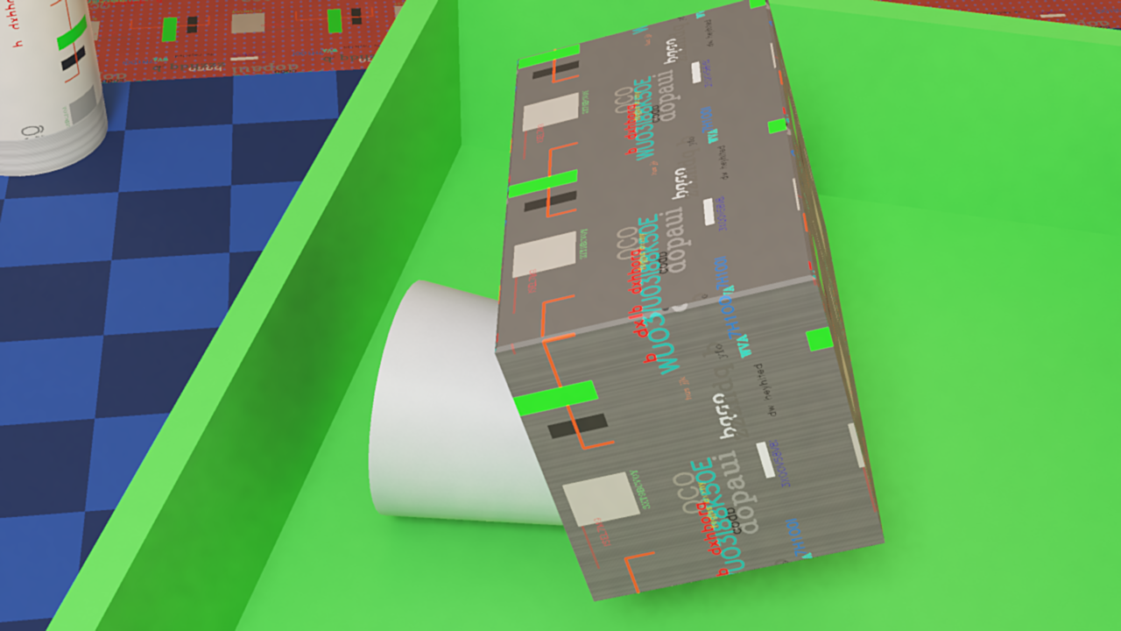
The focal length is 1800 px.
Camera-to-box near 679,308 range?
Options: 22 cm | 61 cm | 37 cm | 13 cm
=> 37 cm
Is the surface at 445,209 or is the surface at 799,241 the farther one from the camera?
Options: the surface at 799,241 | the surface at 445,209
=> the surface at 445,209
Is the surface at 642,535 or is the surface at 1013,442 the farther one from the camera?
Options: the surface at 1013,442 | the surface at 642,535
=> the surface at 1013,442
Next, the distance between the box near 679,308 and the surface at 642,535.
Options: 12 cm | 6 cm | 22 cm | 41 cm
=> 6 cm
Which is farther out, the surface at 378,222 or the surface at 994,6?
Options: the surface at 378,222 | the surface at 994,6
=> the surface at 994,6
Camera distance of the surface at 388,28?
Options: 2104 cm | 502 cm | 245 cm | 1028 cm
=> 245 cm
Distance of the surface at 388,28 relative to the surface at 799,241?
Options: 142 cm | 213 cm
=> 213 cm
